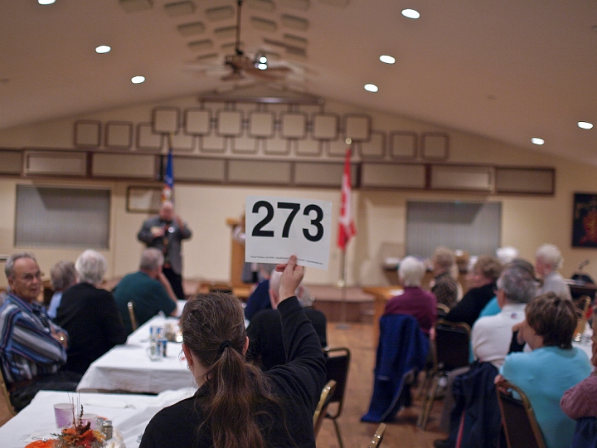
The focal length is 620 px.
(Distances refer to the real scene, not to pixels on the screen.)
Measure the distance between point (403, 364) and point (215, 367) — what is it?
11.5 ft

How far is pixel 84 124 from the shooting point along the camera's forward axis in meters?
10.4

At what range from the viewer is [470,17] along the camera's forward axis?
4.95 m

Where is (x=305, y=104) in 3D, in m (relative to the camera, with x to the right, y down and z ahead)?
(0.12, -2.02, 10.52)

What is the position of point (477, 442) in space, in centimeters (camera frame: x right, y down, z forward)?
(93, 113, 323)

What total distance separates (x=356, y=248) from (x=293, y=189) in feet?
4.77

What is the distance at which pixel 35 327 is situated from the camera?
3.09 metres

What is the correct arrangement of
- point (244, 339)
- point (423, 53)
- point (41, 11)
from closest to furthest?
point (244, 339) < point (41, 11) < point (423, 53)

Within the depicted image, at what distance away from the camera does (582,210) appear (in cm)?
1045

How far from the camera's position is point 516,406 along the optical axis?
8.72ft

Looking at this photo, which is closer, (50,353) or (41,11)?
(50,353)

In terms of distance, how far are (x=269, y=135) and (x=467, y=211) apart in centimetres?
361

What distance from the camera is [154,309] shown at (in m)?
4.82

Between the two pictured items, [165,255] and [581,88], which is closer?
[581,88]

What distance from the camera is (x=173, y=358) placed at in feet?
11.3

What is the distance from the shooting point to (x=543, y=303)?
2.76m

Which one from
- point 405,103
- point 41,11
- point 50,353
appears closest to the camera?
point 50,353

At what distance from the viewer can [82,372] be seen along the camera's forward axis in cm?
356

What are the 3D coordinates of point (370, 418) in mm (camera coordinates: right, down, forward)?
(554, 1501, 4820)

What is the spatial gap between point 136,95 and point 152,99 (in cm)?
51

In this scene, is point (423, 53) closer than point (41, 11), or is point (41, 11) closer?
point (41, 11)

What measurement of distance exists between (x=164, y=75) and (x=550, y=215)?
6654 millimetres

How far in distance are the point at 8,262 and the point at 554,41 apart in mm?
4177
